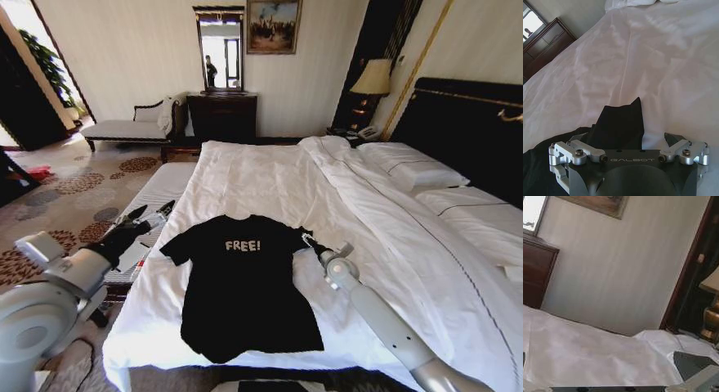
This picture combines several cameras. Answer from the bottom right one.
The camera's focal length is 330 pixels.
viewer distance to the white duvet at x=524, y=346 ... 4 feet
sensor-to-spot at x=634, y=253 distance ... 13 feet
the spot at x=707, y=241 camera distance ... 13 feet
depth offset the spot at x=616, y=217 relative to the spot at x=649, y=368 ... 7 feet
